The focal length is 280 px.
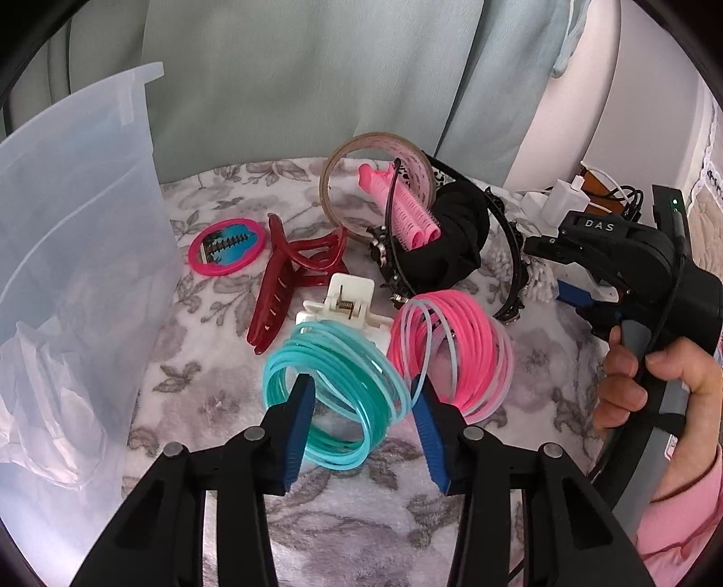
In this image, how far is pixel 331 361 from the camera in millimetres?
109

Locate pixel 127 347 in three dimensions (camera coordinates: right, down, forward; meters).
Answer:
(-0.154, 0.023, 0.135)

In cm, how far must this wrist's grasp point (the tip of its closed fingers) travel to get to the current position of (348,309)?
4.8

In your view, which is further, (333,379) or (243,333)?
(243,333)

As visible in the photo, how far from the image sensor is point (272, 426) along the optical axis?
0.083 metres

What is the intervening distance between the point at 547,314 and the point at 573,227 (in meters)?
0.094

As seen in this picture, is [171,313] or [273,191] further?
[273,191]

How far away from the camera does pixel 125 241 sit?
0.124 metres

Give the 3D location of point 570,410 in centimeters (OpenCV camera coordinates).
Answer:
(14.9, 6.9, 14.6)

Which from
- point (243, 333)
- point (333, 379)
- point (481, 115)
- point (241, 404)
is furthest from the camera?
point (481, 115)

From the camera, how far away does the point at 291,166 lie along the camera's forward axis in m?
0.299

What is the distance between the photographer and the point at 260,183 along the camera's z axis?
0.287 metres

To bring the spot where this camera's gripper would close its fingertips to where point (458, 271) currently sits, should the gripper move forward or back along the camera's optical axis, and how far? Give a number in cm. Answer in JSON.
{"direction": "forward", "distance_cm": 3.9}

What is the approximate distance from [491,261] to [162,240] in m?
0.279

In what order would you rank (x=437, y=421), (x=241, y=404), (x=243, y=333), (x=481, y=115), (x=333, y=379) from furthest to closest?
(x=481, y=115) → (x=243, y=333) → (x=241, y=404) → (x=333, y=379) → (x=437, y=421)

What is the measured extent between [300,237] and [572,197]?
281mm

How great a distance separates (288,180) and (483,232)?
23.0cm

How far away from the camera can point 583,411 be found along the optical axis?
14.5 centimetres

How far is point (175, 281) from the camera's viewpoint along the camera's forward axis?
0.192 metres

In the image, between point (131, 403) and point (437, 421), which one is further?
point (131, 403)

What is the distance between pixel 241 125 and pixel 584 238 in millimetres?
360

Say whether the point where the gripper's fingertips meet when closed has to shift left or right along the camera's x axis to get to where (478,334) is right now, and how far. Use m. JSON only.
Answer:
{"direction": "right", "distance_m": 0.057}

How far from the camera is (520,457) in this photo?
0.067 meters

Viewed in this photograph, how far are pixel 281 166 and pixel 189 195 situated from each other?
0.400 feet

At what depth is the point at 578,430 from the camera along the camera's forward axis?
137mm

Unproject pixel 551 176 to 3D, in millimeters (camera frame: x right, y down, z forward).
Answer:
(302, -215, 321)

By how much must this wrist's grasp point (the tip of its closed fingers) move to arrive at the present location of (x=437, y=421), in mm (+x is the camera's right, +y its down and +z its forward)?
(27, 2, -44)
